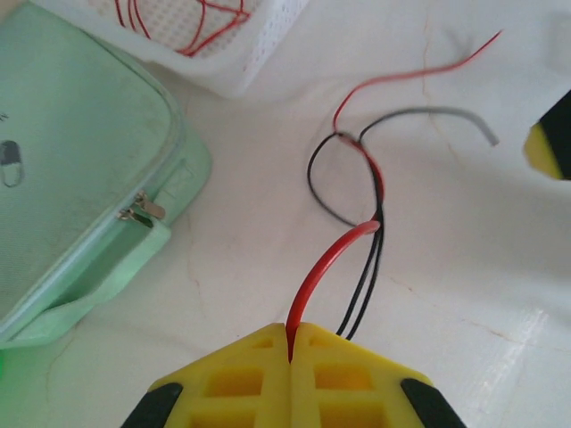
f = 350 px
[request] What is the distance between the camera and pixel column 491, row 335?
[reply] In this image, the depth of pixel column 491, row 335 is roughly 28.3 centimetres.
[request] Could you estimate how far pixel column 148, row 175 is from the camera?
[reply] Along the camera's viewing axis, pixel column 148, row 175 is 26.0 centimetres out.
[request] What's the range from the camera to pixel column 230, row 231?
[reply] Measured from the camera, pixel column 230, row 231 is 33.1 centimetres away.
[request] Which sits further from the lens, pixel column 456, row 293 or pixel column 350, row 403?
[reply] Of the two, pixel column 350, row 403 and pixel column 456, row 293, the farther is pixel column 456, row 293.
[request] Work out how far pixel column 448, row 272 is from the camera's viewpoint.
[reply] From the lens, pixel column 448, row 272 is about 29.9 centimetres away.
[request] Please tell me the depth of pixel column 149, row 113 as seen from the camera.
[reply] Along the camera's viewing axis, pixel column 149, row 113 is 26.9 centimetres out.
